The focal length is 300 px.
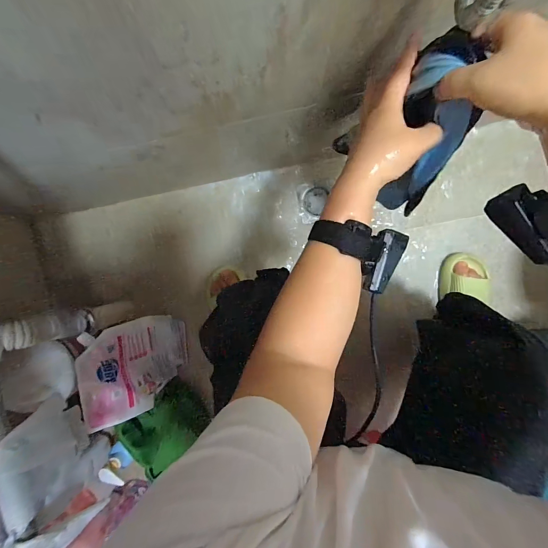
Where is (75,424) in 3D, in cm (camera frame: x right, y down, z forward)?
(-24.8, 18.8, 37.4)

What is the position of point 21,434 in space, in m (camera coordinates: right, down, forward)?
(-0.258, 0.164, 0.306)

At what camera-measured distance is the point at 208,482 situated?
0.176 metres

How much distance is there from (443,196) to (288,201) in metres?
0.382

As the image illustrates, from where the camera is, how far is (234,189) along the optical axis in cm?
74.9

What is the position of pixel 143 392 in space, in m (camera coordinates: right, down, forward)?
(-0.281, 0.255, 0.644)

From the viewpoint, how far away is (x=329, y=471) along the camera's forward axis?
0.755 ft

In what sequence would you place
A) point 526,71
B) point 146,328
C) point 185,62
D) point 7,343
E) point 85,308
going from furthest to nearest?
point 146,328 > point 85,308 > point 7,343 > point 185,62 > point 526,71

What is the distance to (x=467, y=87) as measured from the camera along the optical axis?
0.816 feet

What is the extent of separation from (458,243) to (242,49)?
65.8 centimetres

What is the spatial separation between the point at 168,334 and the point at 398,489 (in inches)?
24.48

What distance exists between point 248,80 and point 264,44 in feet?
0.192

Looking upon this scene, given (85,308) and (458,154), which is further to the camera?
(458,154)

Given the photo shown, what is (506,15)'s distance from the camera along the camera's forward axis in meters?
0.231

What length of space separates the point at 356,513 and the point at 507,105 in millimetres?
317

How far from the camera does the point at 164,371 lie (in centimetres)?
72.2

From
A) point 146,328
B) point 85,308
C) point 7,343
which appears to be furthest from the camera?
point 146,328

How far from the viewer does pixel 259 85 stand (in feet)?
1.245

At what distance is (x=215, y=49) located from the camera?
298 mm

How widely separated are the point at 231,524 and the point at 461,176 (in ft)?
2.725

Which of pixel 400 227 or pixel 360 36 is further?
pixel 400 227

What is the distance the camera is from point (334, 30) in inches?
12.02

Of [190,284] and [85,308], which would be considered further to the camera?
[190,284]
